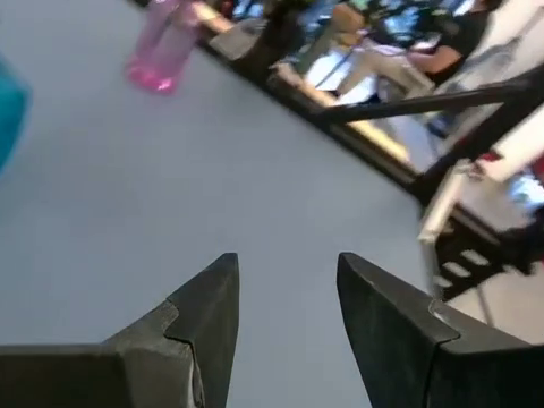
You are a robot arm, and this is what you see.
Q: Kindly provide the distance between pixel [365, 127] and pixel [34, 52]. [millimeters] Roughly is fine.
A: 544 millimeters
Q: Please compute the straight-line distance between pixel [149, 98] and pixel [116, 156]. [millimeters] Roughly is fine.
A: 120 millimeters
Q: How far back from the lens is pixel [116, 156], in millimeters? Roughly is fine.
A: 344 millimeters
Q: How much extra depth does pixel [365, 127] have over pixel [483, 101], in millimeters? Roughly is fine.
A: 151 millimeters
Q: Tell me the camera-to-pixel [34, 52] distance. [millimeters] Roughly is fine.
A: 373 millimeters
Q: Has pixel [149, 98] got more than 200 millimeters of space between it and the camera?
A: Yes
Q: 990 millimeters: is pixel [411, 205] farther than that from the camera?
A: No
